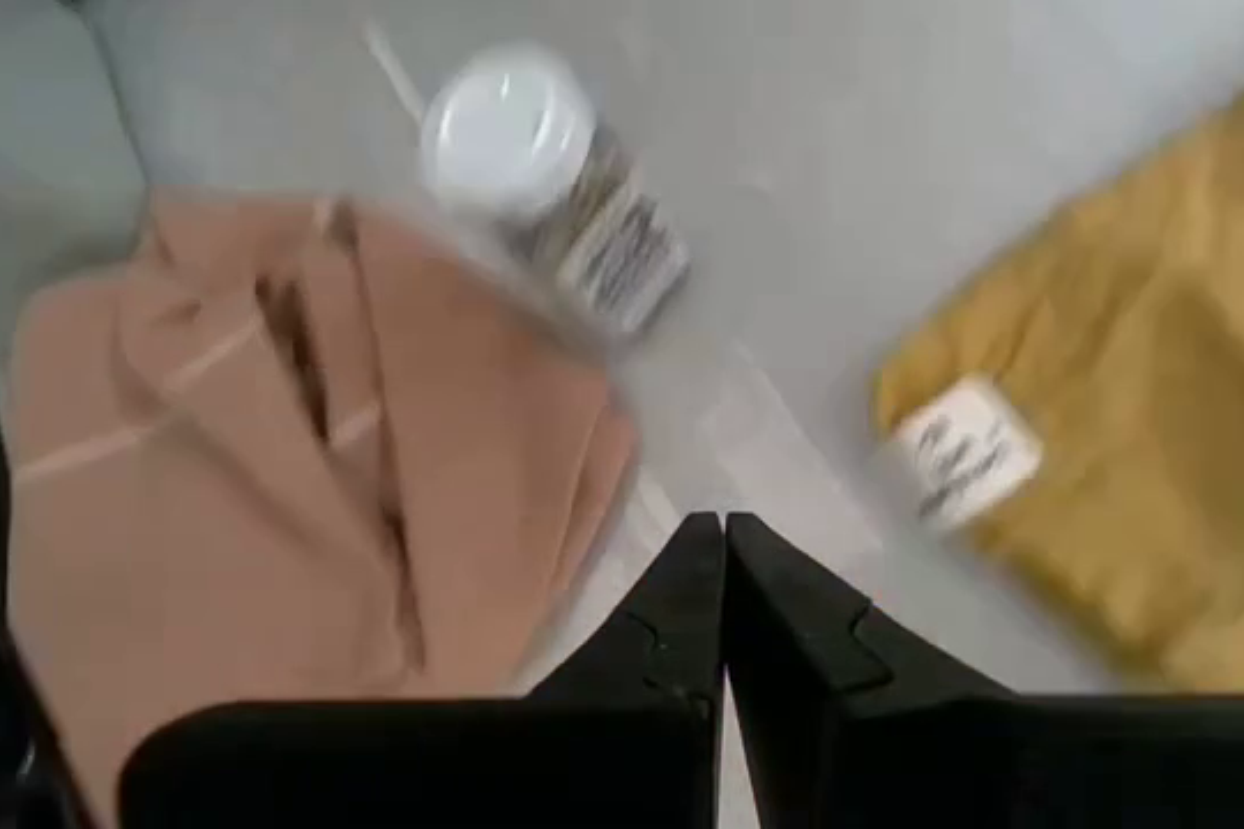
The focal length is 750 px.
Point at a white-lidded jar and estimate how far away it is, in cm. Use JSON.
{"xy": [528, 164], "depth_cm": 18.6}
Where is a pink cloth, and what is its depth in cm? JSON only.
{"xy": [323, 452], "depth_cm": 27.0}
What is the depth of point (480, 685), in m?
0.240
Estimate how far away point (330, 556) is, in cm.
26.5
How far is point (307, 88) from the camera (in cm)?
36.5
